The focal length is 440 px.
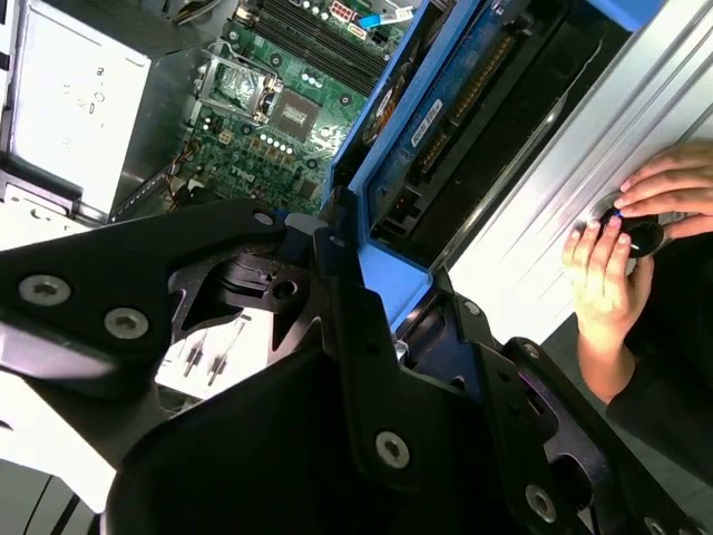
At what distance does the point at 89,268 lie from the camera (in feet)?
0.24

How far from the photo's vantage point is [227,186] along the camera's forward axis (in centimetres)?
48.6

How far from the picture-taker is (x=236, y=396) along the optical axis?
0.229 feet

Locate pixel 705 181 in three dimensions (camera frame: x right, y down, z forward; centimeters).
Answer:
(35.2, -8.4, 43.7)

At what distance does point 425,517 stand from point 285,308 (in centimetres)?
6.3

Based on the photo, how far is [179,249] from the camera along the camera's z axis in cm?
8.6

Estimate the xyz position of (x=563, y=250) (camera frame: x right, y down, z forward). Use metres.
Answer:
(0.252, -0.018, 0.530)

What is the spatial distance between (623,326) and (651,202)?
163 millimetres

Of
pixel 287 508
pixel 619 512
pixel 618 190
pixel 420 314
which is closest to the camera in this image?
pixel 287 508

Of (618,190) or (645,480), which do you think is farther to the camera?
(618,190)

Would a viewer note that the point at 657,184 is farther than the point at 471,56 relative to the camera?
Yes

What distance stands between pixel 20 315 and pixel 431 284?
0.11 m

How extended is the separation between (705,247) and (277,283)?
742 mm

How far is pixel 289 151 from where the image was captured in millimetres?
458

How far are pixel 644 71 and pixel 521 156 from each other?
427 mm

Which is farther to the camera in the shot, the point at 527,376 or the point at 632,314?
the point at 632,314

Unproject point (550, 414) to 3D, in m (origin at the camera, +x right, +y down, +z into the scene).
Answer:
(0.048, 0.037, 0.108)

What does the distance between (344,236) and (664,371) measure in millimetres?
735

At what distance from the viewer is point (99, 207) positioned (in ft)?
1.14

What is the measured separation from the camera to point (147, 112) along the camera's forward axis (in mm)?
328

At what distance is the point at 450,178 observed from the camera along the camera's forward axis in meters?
0.13

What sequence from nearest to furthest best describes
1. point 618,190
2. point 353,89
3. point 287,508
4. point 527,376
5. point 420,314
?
point 287,508 < point 527,376 < point 420,314 < point 353,89 < point 618,190

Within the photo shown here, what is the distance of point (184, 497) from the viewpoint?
0.177 feet
